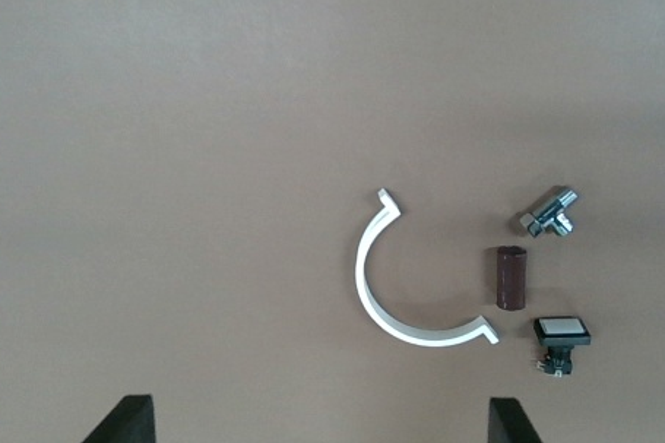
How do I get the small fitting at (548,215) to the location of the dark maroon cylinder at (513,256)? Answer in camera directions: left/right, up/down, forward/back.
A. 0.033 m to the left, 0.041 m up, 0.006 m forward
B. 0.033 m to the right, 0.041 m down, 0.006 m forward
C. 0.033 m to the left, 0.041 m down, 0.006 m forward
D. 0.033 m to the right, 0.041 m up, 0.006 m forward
C.
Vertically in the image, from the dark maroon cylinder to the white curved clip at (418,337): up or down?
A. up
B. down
B.
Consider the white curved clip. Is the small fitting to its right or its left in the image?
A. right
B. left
A.
